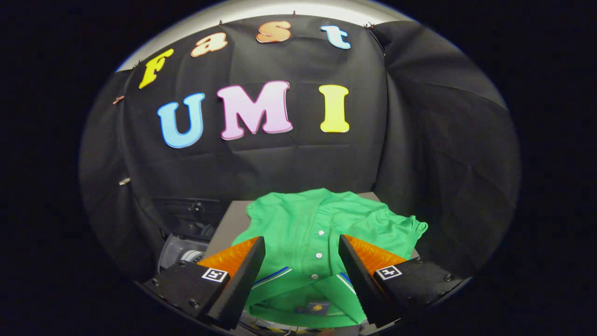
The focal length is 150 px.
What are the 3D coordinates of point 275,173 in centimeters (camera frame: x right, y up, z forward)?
(-14.7, 0.7, 81.8)

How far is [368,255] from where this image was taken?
0.095 m

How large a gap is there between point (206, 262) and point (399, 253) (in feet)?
0.797

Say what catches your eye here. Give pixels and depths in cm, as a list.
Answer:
- flat grey tabletop [228, 224]: 29.9 cm

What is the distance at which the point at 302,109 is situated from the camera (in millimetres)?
706

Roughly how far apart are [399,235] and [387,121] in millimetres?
768

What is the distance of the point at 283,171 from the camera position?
2.700 ft

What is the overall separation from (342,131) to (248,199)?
68.7cm

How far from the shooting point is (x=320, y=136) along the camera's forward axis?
77.8 cm

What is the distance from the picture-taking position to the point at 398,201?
76.7cm

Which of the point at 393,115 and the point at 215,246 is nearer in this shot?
the point at 215,246

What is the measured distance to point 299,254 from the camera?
0.201m

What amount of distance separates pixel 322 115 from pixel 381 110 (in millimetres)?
346

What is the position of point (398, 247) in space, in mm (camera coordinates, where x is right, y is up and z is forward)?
(148, -130, 176)

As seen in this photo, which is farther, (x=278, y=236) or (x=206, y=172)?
(x=206, y=172)

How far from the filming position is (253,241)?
0.130m

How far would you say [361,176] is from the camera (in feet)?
2.956

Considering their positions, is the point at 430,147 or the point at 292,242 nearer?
the point at 292,242
